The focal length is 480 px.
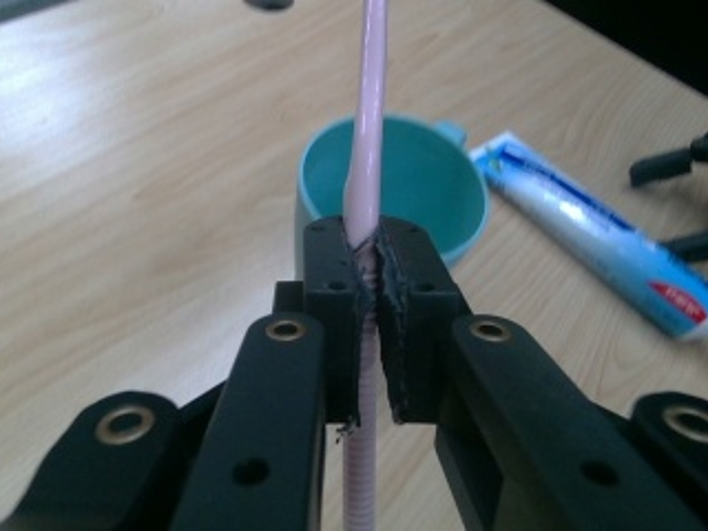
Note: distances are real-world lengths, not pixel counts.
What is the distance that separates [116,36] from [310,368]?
1.356 ft

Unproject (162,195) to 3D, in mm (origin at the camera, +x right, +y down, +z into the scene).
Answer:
(-125, -45, 306)

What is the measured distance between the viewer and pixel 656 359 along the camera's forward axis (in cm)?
31.3

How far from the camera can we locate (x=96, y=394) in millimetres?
237

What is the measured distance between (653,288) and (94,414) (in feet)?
1.095

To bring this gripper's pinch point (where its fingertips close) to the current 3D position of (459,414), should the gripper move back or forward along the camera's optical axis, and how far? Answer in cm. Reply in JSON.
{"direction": "back", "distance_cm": 2.8}

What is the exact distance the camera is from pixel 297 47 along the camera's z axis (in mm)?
410

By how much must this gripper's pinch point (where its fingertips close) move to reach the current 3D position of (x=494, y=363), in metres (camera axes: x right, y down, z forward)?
(0.021, 0.019, -0.038)

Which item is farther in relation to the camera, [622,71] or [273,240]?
[622,71]

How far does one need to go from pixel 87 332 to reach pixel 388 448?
172 millimetres

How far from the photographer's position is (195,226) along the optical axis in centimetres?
29.9

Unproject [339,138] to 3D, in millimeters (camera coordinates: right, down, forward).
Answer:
(-7, -61, 232)

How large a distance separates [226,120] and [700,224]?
1.227 feet

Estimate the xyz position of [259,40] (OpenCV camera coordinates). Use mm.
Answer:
(-81, -192, 406)

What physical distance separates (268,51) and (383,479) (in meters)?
0.339

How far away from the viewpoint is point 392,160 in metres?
0.253

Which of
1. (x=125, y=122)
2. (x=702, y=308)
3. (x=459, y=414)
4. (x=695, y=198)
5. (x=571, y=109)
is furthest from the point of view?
(x=571, y=109)

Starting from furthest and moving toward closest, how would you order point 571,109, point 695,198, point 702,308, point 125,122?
point 571,109
point 695,198
point 125,122
point 702,308

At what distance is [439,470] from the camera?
25.1 centimetres

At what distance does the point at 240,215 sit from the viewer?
1.015ft

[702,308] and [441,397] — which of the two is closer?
[441,397]

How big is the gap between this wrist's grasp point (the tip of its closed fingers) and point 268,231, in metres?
0.208

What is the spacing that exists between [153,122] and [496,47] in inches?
12.77

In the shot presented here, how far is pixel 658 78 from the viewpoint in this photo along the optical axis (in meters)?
0.487

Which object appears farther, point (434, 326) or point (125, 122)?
point (125, 122)

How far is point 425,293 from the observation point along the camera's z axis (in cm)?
8.1

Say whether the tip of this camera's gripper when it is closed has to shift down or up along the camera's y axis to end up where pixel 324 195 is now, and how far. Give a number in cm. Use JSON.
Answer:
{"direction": "up", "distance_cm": 3.2}
